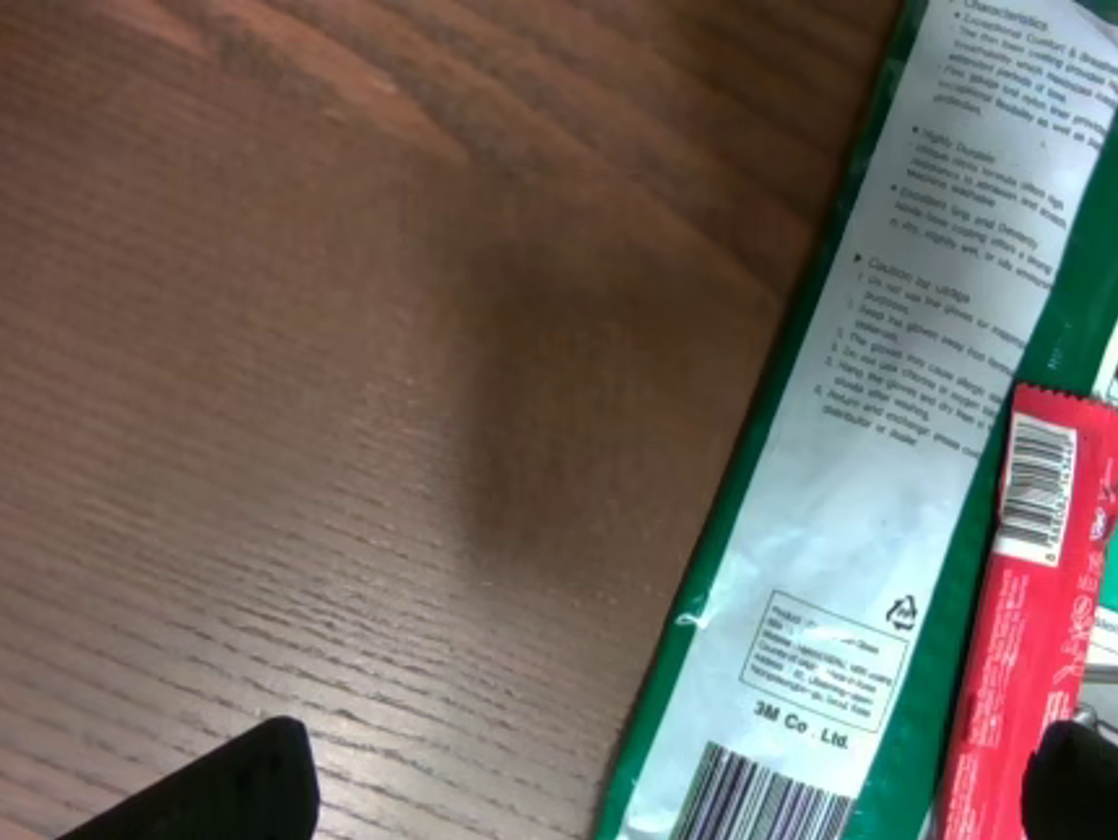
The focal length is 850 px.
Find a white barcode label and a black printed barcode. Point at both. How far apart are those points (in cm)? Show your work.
White barcode label: at (1041, 443), depth ≈ 19.5 cm
Black printed barcode: at (757, 830), depth ≈ 19.1 cm
Gap across the image ≈ 11.0 cm
Depth gap = 19.5 - 19.1 = 0.4 cm
Straight-line distance = √(gap across the image² + depth gap²) = √(11.0² + 0.4²) = 11.0 cm
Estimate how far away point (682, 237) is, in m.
0.20
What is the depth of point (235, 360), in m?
0.19
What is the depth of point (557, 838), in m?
0.20
